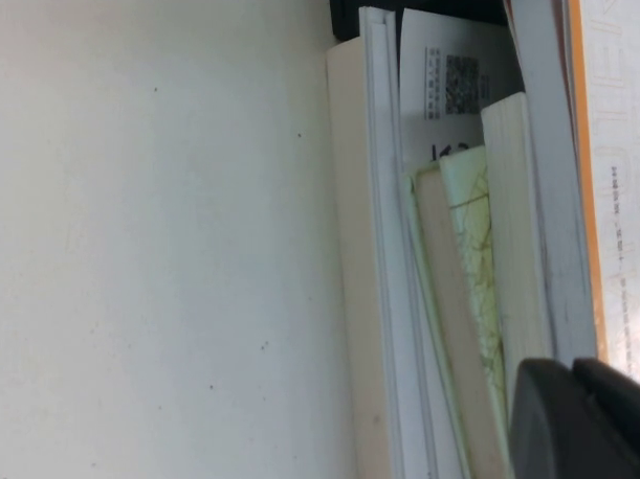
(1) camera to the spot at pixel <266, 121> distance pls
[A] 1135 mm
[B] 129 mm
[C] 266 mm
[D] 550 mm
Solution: [C]
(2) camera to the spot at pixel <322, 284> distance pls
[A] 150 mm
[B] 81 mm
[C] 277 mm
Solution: [C]
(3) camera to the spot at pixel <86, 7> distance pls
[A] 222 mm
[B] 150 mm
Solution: [A]
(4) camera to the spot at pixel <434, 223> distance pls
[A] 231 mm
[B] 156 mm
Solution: [A]
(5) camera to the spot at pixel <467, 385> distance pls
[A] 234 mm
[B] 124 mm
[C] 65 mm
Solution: [A]
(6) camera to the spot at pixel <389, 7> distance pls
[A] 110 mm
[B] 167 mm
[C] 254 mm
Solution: [C]
